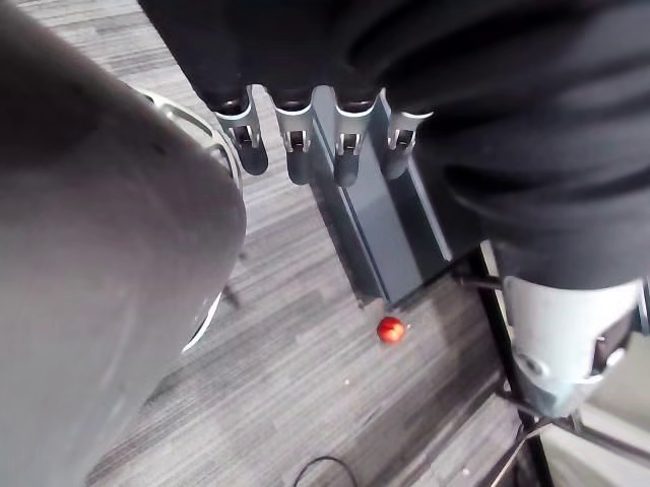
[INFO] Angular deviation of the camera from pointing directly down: 23 degrees
